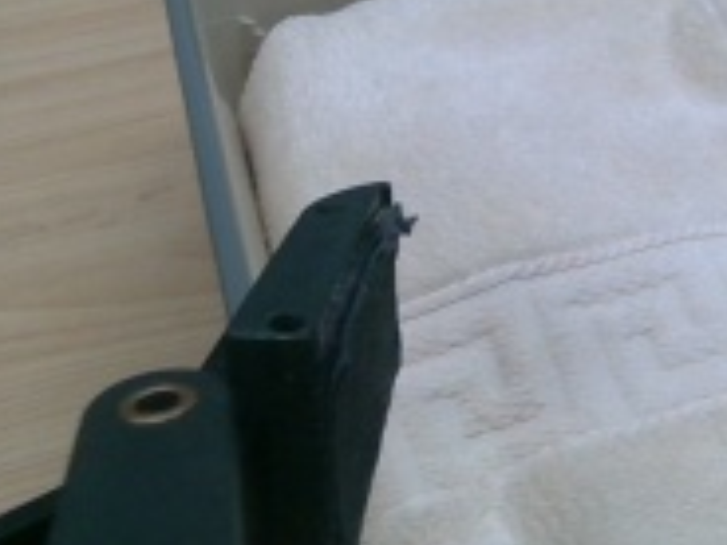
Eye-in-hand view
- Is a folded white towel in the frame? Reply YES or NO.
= YES
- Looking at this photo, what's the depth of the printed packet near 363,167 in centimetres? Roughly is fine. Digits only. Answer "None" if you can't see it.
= None
